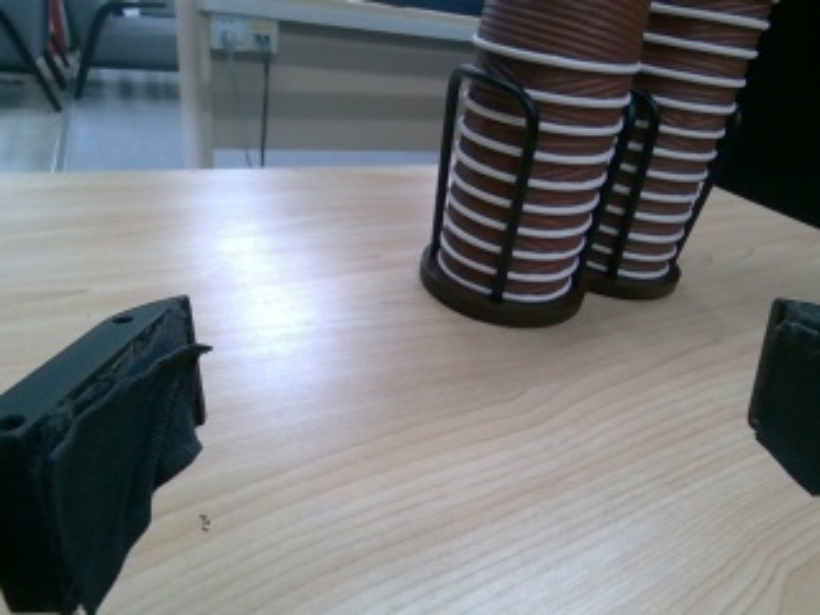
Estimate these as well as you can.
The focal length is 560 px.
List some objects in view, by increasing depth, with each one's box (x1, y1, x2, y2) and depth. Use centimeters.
1. brown paper cup stack: [436, 0, 648, 305], 25.6 cm
2. brown paper cup stack: [587, 0, 774, 297], 31.2 cm
3. white power outlet: [210, 15, 279, 54], 143.1 cm
4. gray chair: [64, 0, 179, 97], 307.2 cm

